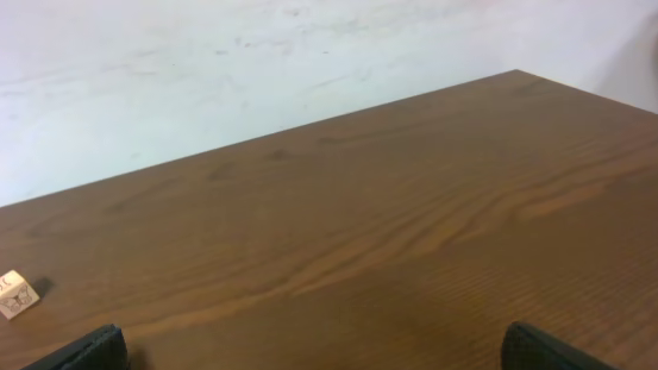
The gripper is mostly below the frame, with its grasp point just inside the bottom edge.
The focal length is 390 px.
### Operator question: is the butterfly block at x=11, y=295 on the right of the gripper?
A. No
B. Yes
A. No

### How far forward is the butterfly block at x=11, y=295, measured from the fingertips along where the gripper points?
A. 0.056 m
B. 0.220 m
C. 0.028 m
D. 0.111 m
B. 0.220 m

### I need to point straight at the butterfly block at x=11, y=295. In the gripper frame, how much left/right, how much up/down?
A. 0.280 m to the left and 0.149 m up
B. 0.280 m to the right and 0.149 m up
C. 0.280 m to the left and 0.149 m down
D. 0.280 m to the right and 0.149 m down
C. 0.280 m to the left and 0.149 m down

